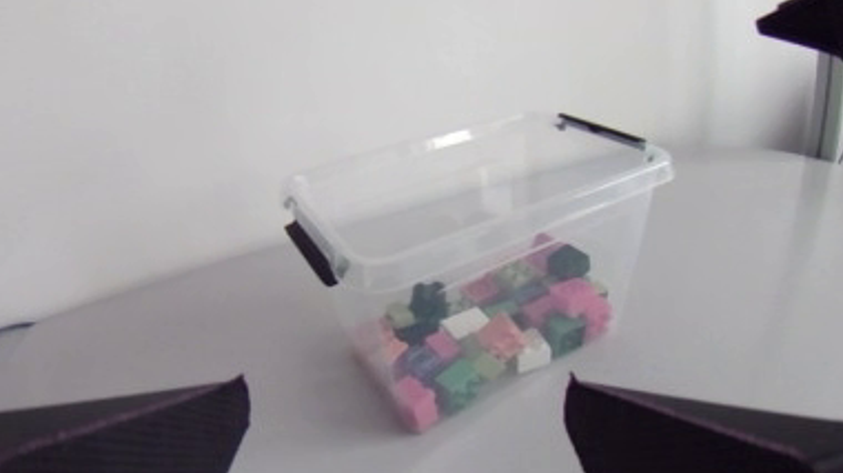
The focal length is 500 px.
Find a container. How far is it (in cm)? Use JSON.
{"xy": [486, 245], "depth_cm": 29.4}
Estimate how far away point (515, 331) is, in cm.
37.7
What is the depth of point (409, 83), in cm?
67.2
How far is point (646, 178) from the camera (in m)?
0.34
